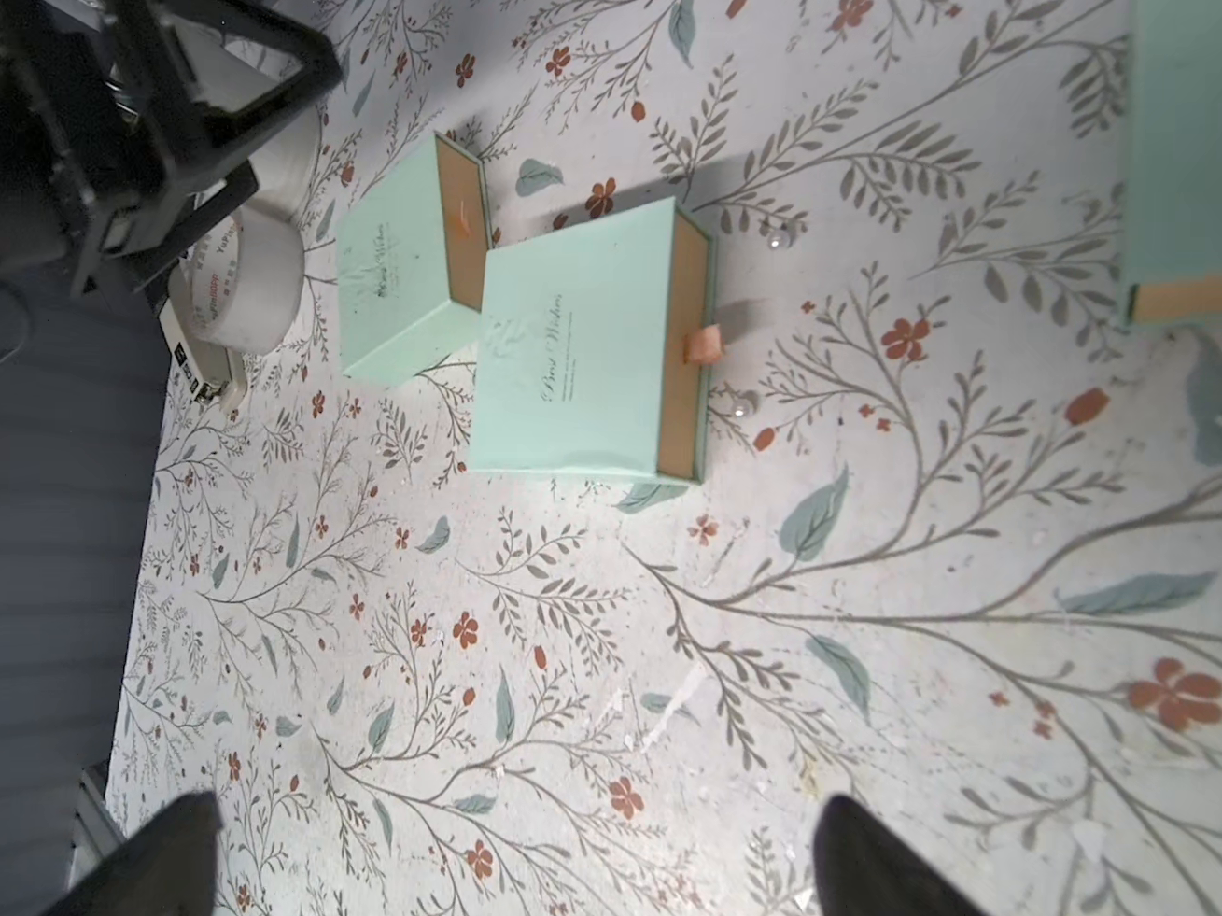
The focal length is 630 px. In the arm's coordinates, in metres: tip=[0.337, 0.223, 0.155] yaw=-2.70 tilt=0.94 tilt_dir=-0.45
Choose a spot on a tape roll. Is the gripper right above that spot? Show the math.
Tape roll: pixel (243, 293)
Spot straight below the gripper: (817, 725)
Gap right in the image ~ -0.336 m
Gap up in the image ~ 0.233 m
Image right, in the arm's axes = (cos(yaw), sin(yaw)) = (cos(-2.70), sin(-2.70)) = (-0.904, -0.427)
Image up, in the arm's axes = (-sin(yaw), cos(yaw)) = (0.427, -0.904)
Move = gap right * image right + gap up * image up = -0.336 * (-0.904, -0.427) + 0.233 * (0.427, -0.904) = (0.403, -0.067) m
New position = tip + move = (0.337, 0.223) + (0.403, -0.067) = (0.740, 0.156) m
Distance to move = sqrt(0.403**2 + (-0.067)**2) = 0.409 m
Lined up (within 0.02 m)? 0.409 >= 0.02, so no
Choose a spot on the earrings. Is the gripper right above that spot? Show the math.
Earrings: pixel (740, 401)
Spot straight below the gripper: (817, 725)
Gap right in the image ~ -0.014 m
Gap up in the image ~ 0.102 m
Image right, in the arm's axes = (cos(yaw), sin(yaw)) = (cos(-2.70), sin(-2.70)) = (-0.904, -0.427)
Image up, in the arm's axes = (-sin(yaw), cos(yaw)) = (0.427, -0.904)
Move = gap right * image right + gap up * image up = -0.014 * (-0.904, -0.427) + 0.102 * (0.427, -0.904) = (0.056, -0.086) m
New position = tip + move = (0.337, 0.223) + (0.056, -0.086) = (0.393, 0.137) m
Distance to move = sqrt(0.056**2 + (-0.086)**2) = 0.103 m
Lined up (within 0.02 m)? 0.103 >= 0.02, so no
